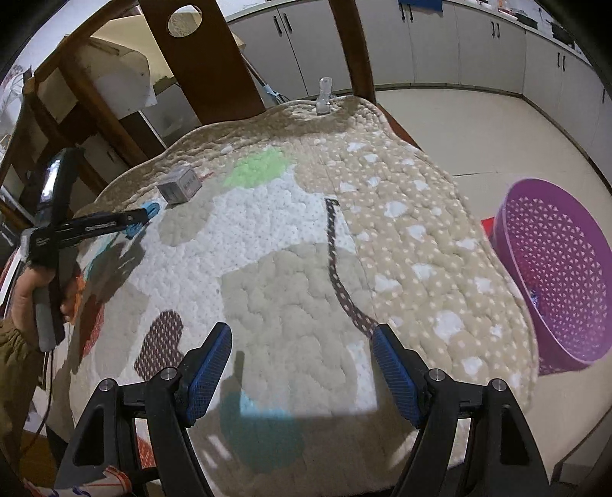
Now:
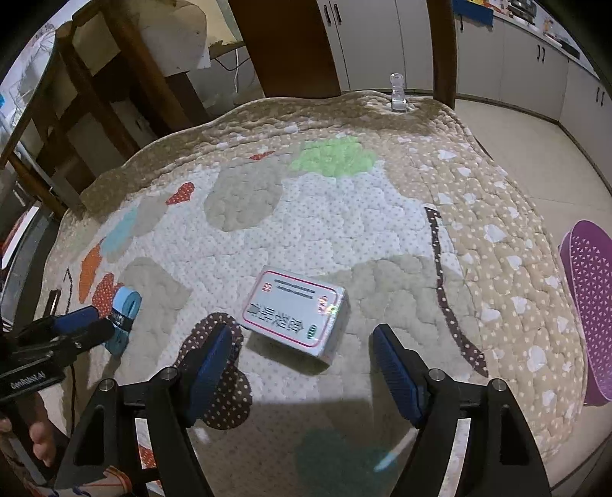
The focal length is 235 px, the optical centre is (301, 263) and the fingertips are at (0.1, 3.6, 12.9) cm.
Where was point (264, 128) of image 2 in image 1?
[206, 153]
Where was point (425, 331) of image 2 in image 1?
[317, 305]
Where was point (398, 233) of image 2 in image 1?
[297, 225]
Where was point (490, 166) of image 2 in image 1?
[400, 146]
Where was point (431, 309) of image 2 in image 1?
[321, 285]
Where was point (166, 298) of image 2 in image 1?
[133, 305]
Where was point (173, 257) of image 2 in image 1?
[137, 272]
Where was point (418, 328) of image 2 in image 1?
[310, 303]
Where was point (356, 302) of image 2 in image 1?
[260, 288]
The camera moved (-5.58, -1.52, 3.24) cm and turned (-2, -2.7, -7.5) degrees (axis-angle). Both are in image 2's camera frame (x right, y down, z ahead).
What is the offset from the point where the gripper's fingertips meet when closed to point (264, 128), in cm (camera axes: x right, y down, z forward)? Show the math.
In image 1: (206, 153)
Lens distortion: too large to triangulate
Depth by eye ≈ 26.4 cm
Right of the camera ≈ -4.7 cm
Down from the camera ≈ -17.4 cm
From the fingertips = (right, down, depth) - fingertips = (-4.7, -17.4, 26.4) - (0.1, 3.6, 12.9) = (-4.8, -21.0, 13.5) cm
If I closed now, would that point be between the fingertips? no
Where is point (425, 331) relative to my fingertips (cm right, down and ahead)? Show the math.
In image 1: (317, 305)
Lens distortion: too large to triangulate
Depth by eye ≈ 11.4 cm
Right of the camera ≈ 6.9 cm
Down from the camera ≈ 3.8 cm
From the fingertips = (right, down, depth) - fingertips = (6.9, 3.8, 11.4) - (0.1, 3.6, 12.9) = (6.8, 0.2, -1.5) cm
If I closed now, would that point be between the fingertips? no
